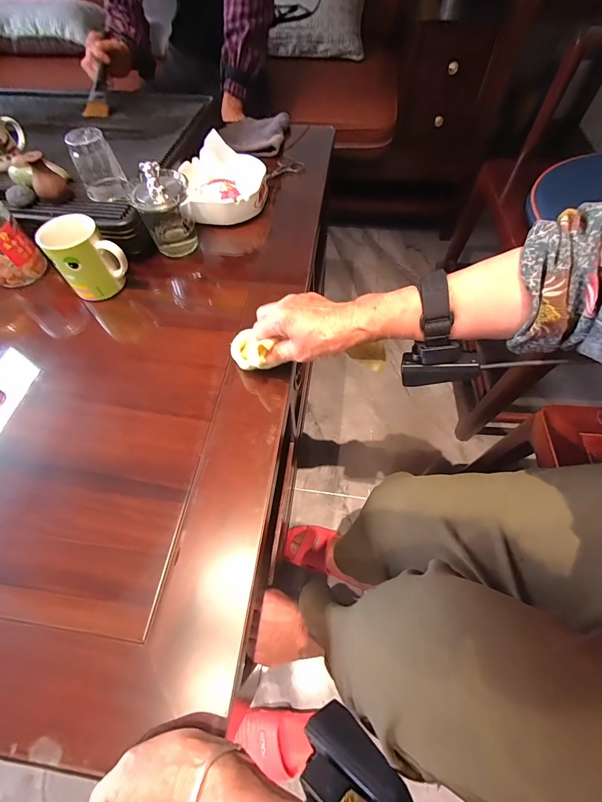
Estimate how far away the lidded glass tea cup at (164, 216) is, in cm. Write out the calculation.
Opposite edges: (154, 161), (171, 258)
True span ≈ 15.1 cm
Span in pixels = √((171 - 154)² + (258 - 161)²) = 98 px
Focal length ≈ 330 px
Depth = focal length · true span / span in pixels = 330 · 15.1 / 98 = 50.8 cm
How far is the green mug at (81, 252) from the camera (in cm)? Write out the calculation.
Opposite edges: (54, 217), (116, 294)
True span ≈ 14.0 cm
Span in pixels = √((116 - 54)² + (294 - 217)²) = 99 px
Depth = focal length · true span / span in pixels = 330 · 14.0 / 99 = 46.7 cm
